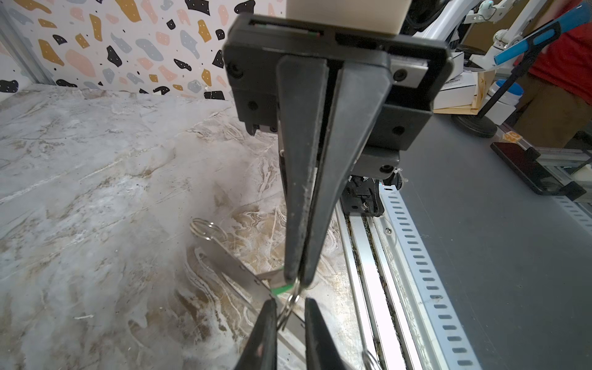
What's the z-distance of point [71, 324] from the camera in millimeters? 220 mm
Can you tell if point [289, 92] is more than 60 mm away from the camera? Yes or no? yes
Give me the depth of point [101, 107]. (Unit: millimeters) 478 mm
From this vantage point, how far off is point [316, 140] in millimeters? 81 mm
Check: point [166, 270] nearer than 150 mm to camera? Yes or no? no
